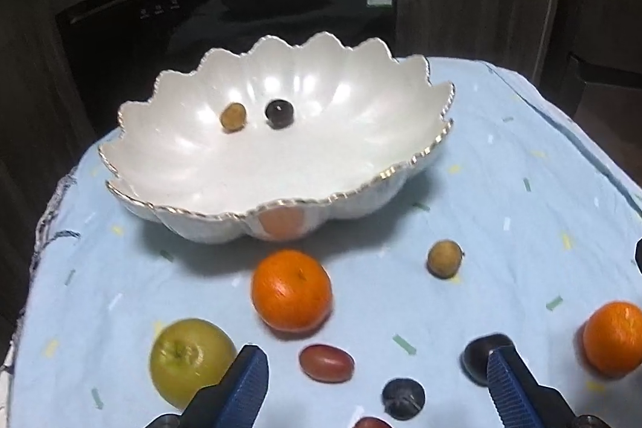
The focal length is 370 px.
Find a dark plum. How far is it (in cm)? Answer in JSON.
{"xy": [479, 357], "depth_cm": 17.7}
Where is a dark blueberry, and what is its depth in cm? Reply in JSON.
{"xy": [403, 398], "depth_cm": 17.0}
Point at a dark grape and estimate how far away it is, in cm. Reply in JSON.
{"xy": [279, 113], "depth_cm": 31.6}
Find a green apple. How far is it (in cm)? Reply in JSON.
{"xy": [189, 367], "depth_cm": 14.8}
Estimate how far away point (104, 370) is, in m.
0.18
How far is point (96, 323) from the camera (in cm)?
19.6
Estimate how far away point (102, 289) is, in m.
0.21
